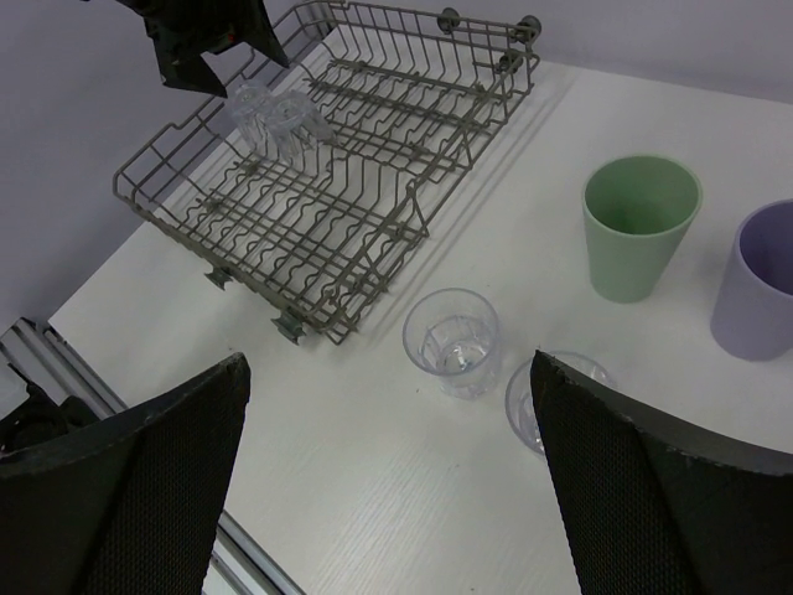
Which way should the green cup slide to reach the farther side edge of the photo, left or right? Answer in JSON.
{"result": "left"}
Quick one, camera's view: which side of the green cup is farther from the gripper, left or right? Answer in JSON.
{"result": "right"}
